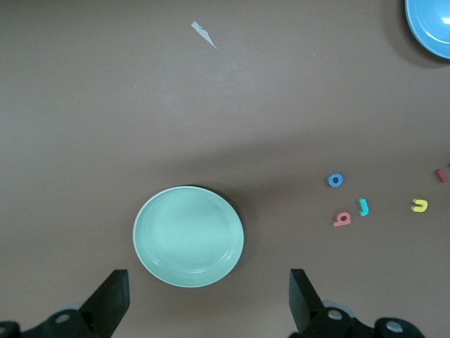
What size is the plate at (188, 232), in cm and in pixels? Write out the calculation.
Actual size ≈ 19.8 cm
Edge pixels: (133, 236), (243, 236)
Size in pixels = 243 − 133 = 110 px
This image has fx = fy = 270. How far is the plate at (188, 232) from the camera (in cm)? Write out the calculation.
Depth = focal length × actual size ÷ size in pixels = 270 × 19.8 ÷ 110 = 48.6 cm
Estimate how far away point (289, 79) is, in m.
0.452
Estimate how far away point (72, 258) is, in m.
0.521
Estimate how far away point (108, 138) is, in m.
0.471
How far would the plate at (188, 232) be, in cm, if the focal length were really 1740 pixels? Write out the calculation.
Depth = focal length × actual size ÷ size in pixels = 1740 × 19.8 ÷ 110 = 313.2 cm
